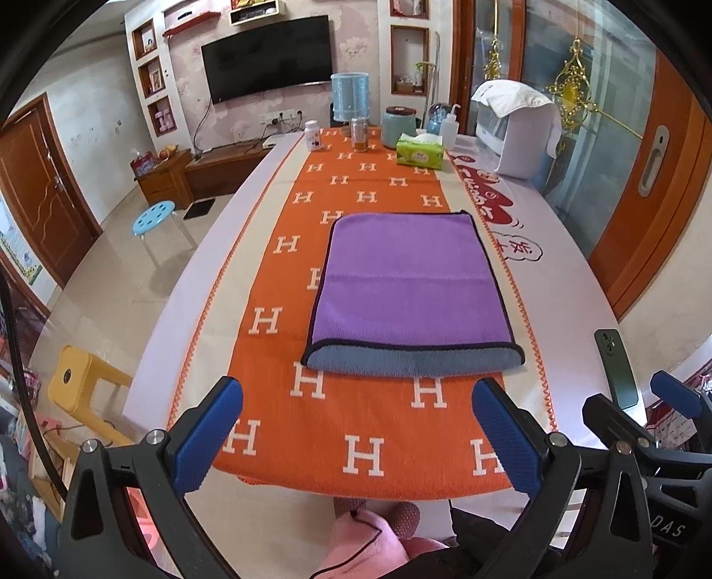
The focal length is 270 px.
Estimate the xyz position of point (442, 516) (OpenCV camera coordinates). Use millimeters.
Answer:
(326, 789, 737)

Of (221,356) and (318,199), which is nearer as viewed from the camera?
(221,356)

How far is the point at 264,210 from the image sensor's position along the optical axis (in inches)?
23.04

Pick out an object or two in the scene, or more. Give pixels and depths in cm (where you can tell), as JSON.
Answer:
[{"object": "tissue box", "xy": [421, 152], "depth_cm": 65.9}, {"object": "yellow stool", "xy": [76, 388]}, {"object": "purple towel", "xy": [410, 285], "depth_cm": 42.1}, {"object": "orange H-patterned runner", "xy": [356, 428], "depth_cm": 29.4}, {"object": "blue stool", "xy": [154, 218], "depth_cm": 118.7}, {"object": "white appliance", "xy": [516, 129], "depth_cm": 54.4}]

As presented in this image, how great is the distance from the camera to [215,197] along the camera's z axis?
2162 mm

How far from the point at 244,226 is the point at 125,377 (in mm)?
1025

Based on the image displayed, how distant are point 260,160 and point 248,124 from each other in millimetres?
510

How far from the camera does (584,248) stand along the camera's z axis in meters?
0.536

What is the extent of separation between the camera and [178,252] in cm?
174.1

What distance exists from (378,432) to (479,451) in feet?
0.408

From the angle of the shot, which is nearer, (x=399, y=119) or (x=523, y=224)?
(x=523, y=224)

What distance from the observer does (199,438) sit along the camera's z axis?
7.1 cm

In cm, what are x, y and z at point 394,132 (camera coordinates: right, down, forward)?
(12.4, -53.1, 73.6)

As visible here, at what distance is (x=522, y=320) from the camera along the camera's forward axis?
373 millimetres

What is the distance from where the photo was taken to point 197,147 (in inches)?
81.92

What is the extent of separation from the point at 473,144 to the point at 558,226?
1.731 feet

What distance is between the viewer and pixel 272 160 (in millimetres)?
783

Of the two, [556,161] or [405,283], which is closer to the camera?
[405,283]
